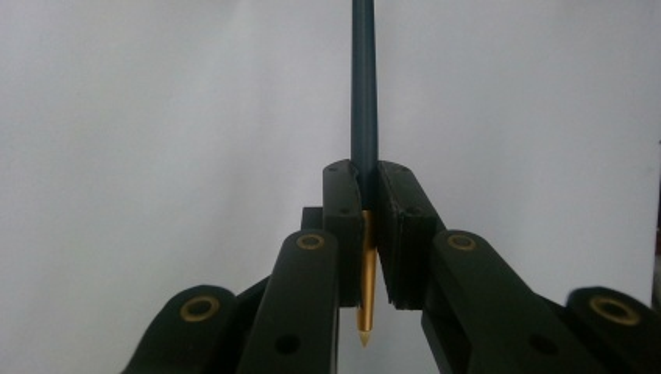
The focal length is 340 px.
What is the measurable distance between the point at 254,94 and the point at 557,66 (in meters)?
0.17

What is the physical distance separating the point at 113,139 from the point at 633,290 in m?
0.27

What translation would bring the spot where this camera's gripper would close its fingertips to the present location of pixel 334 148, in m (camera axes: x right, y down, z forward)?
(-0.008, -0.021, 0.059)

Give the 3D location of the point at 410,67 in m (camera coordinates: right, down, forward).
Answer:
(0.044, -0.065, 0.184)

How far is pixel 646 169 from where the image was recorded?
0.19 m

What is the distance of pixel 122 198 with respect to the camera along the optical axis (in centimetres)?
15.5

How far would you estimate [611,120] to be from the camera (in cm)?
19.3

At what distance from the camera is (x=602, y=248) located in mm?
178

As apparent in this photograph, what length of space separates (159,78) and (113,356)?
0.421 feet

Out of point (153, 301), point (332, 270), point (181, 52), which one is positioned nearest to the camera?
point (332, 270)

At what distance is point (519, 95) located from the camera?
188 millimetres

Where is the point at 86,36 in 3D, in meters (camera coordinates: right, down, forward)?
(-0.121, -0.075, 0.166)

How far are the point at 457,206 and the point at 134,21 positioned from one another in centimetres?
19.0

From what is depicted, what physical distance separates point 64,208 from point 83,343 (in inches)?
2.35

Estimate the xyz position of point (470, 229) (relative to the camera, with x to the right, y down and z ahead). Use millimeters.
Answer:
(71, 22, 171)

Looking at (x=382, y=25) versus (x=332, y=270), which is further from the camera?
(x=382, y=25)

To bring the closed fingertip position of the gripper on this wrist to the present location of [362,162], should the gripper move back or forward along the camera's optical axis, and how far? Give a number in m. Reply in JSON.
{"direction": "back", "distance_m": 0.020}

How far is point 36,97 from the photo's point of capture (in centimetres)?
15.9

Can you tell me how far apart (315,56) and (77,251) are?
0.479ft

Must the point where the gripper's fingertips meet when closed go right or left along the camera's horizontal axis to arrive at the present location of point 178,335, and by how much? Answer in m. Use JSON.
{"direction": "left", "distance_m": 0.032}

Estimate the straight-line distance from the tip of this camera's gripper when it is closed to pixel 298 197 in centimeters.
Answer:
5.9

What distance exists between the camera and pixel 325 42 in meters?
0.18

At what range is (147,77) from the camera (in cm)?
16.6

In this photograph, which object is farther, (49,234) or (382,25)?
(382,25)

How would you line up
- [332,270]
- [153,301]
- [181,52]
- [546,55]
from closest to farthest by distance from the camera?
[332,270], [153,301], [181,52], [546,55]

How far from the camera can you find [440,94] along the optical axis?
0.600 ft
